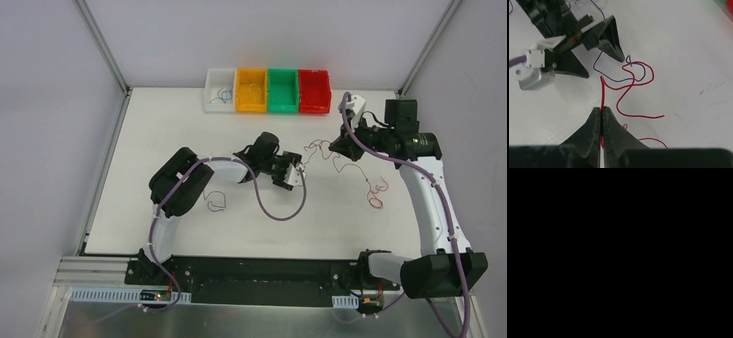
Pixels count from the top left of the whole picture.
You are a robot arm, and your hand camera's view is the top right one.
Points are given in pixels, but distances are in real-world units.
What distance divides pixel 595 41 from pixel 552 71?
0.227ft

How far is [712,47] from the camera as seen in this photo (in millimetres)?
412

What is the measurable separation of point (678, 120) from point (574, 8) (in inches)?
12.61

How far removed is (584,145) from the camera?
0.076 m

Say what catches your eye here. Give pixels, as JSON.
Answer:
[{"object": "thin blue cable", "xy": [616, 81]}, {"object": "thin red cable", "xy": [632, 85]}]

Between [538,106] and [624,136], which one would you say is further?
[538,106]

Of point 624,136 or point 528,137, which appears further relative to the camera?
point 528,137

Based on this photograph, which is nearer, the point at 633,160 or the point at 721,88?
the point at 633,160

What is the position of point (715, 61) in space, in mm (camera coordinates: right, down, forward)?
(190, -46, 408)

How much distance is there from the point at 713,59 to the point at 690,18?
3.84 inches

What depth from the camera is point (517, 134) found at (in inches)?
14.60

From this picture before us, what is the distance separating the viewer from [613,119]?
0.372ft

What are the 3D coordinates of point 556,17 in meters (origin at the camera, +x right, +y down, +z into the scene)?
(-0.089, -0.090, 0.253)

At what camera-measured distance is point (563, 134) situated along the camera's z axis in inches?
14.78

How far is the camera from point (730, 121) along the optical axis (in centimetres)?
39.4

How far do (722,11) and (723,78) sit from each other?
14.1 centimetres

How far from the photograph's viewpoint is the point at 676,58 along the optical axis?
40.5cm

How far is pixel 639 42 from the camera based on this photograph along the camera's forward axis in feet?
1.331
